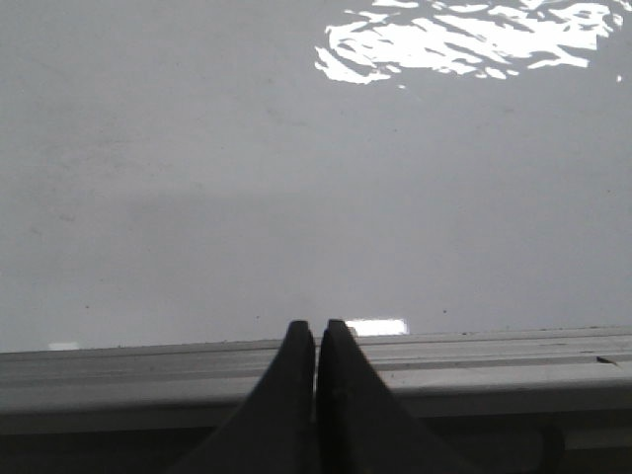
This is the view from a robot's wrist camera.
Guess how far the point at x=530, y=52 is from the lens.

About 18.6 centimetres

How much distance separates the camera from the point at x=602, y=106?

About 18.1 centimetres

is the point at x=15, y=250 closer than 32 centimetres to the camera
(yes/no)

Yes

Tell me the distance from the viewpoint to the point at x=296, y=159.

About 18.3 centimetres

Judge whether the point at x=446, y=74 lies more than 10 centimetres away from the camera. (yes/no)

Yes

